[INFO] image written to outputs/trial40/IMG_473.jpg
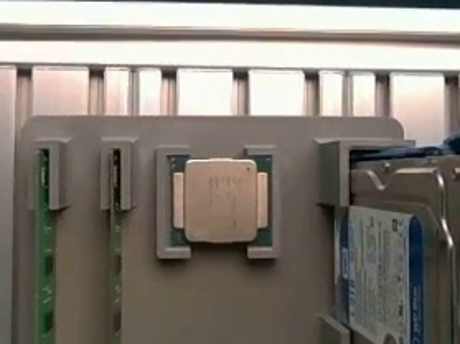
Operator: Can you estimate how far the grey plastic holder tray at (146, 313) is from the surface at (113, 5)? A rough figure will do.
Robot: Straight line: 17 centimeters.
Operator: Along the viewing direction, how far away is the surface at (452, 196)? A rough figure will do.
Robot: The surface at (452, 196) sits about 22 centimeters away.
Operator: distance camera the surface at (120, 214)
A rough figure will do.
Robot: It's roughly 34 centimeters from the lens.
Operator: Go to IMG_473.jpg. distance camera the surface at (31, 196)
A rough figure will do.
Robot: That's 35 centimeters.
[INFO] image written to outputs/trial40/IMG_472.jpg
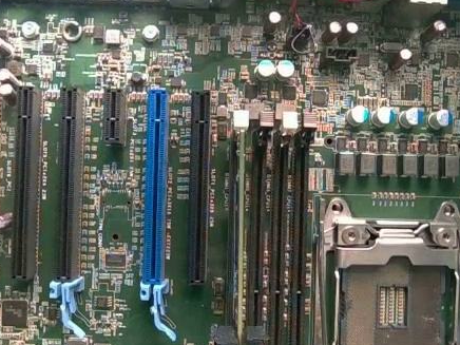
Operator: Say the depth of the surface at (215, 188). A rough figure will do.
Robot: That's 20 centimeters.
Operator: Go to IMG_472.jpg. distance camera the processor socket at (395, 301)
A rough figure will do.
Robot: Roughly 20 centimeters from the viewpoint.
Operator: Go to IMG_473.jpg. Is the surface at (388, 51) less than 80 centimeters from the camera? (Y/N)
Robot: Y
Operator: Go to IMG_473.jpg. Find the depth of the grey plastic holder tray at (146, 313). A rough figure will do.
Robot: I'd say 35 centimeters.
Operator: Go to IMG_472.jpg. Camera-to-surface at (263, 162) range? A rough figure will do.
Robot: Roughly 20 centimeters.
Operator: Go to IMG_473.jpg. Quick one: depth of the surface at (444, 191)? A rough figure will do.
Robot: It's about 22 centimeters away.
